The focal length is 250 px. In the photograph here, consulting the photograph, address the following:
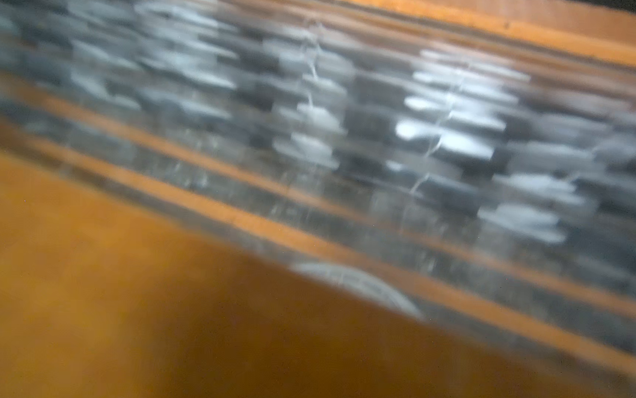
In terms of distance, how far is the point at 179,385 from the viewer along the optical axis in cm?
10.2

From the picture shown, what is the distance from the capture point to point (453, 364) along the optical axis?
12.2 centimetres

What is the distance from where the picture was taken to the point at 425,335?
0.429 feet

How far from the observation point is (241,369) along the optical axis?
102mm
